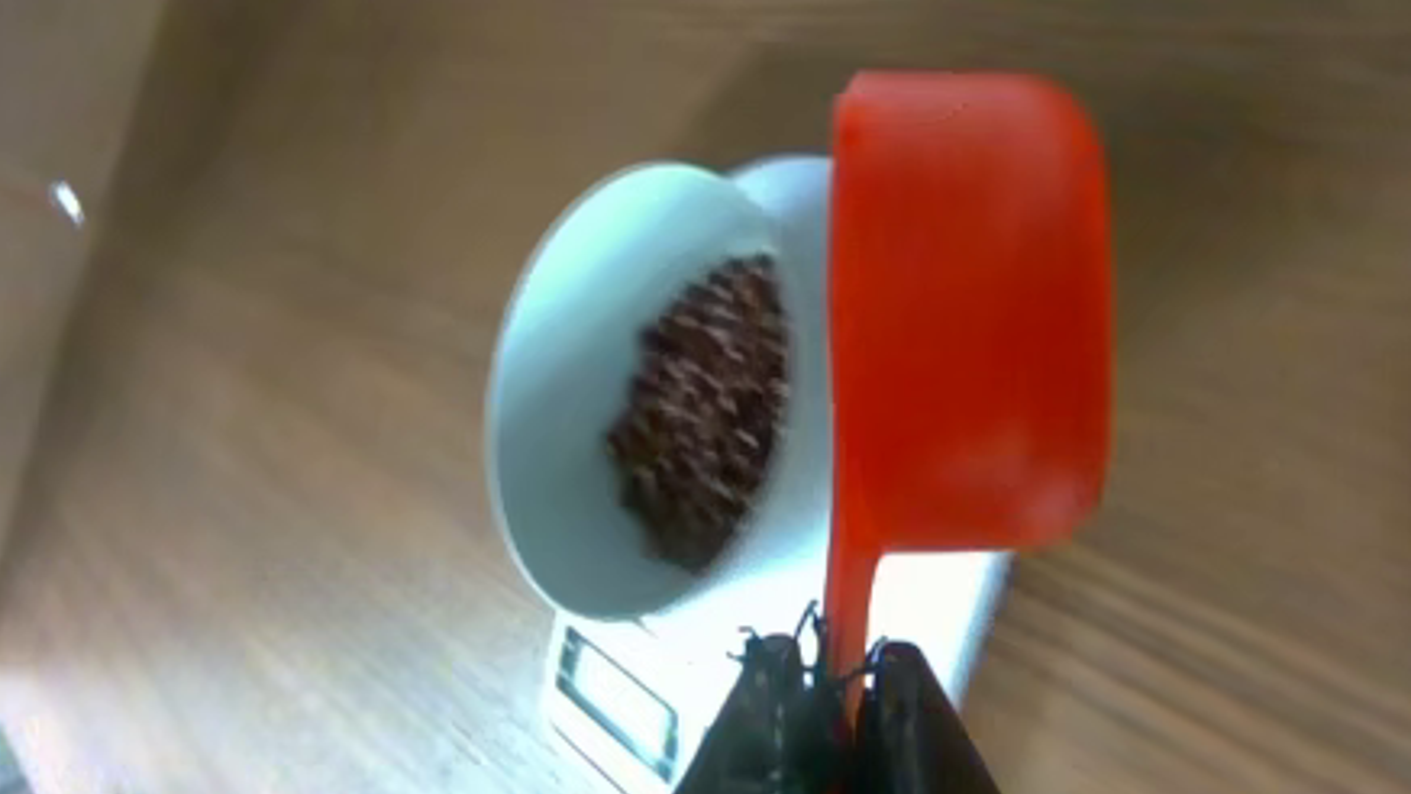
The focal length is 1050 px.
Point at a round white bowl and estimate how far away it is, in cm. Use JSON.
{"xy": [666, 217], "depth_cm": 29.7}
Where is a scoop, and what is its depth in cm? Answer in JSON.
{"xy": [1018, 282], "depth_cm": 10.0}
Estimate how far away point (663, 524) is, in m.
0.303
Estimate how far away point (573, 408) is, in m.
0.319
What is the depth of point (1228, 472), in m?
0.258
